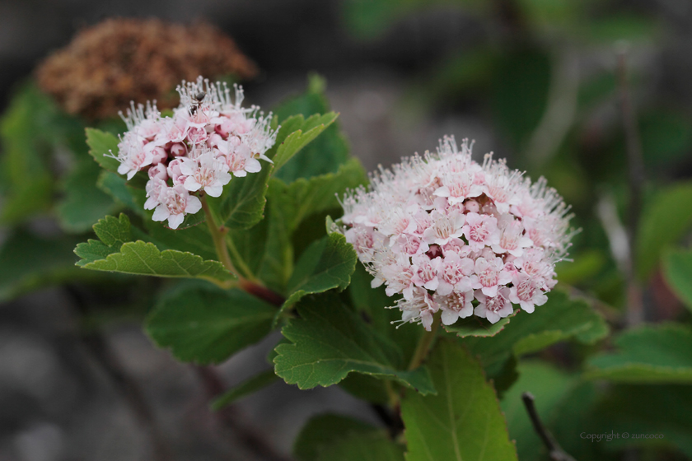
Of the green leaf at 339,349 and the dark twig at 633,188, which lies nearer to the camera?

The green leaf.

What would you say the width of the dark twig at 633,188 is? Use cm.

0.3 cm.

